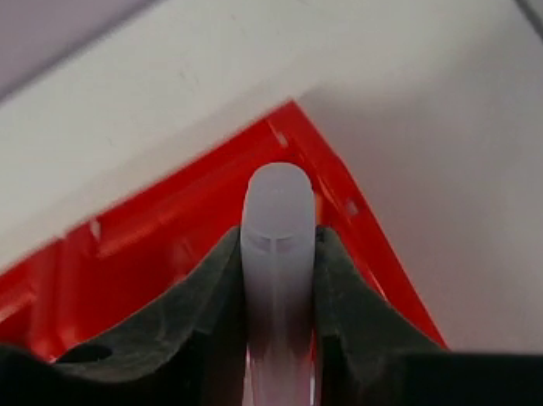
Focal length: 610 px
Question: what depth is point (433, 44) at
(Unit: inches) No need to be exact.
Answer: 12 inches

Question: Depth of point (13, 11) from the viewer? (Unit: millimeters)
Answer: 251 millimeters

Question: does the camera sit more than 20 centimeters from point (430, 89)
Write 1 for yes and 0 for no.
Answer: 1

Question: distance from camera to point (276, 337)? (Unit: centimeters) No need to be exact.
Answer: 12 centimeters

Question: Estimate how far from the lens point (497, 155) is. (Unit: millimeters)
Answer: 288 millimeters

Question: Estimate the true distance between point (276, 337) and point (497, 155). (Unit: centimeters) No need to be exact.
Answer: 21 centimeters

